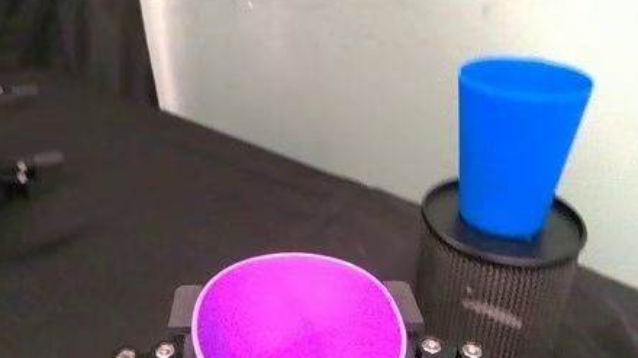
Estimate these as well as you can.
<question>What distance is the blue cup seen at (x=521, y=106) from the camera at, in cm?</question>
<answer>25.9 cm.</answer>
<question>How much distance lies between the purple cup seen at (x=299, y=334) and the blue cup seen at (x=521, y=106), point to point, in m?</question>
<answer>0.159 m.</answer>
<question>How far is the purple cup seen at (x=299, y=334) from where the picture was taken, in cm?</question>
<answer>16.6 cm.</answer>
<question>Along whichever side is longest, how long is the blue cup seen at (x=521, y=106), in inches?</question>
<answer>3.7 in.</answer>
